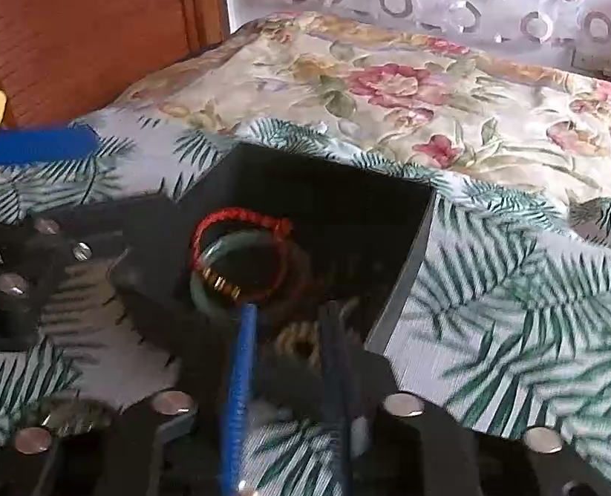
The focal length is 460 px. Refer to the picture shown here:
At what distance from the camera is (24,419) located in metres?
0.205

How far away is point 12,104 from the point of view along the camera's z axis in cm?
81.3

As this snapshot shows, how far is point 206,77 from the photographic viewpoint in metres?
1.025

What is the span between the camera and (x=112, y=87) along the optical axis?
1.079 m

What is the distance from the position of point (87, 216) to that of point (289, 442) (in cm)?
13.7

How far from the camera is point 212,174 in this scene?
0.867 feet

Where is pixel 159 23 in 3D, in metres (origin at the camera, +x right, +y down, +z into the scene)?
(-0.418, -0.640, 1.154)

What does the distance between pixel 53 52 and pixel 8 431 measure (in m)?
0.957

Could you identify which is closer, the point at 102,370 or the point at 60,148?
the point at 60,148

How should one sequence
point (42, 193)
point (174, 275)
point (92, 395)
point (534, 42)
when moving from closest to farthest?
point (92, 395) → point (174, 275) → point (42, 193) → point (534, 42)

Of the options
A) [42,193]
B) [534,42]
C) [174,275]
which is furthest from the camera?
[534,42]

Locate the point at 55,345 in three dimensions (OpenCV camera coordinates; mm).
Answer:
(-149, 62, 242)

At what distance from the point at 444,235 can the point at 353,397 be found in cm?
22.7

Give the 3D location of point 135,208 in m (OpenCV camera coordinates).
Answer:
(-0.057, -0.013, 0.145)

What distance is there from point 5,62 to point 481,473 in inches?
41.03

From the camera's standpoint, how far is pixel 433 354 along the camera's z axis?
231 mm

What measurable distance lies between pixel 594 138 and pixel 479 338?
2.979 feet

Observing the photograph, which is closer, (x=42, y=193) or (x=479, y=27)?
(x=42, y=193)

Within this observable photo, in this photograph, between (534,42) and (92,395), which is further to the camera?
(534,42)

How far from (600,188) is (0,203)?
939mm

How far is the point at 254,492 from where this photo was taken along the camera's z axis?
0.181m

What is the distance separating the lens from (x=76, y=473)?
0.204 feet

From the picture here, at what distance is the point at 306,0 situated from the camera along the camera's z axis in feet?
6.552
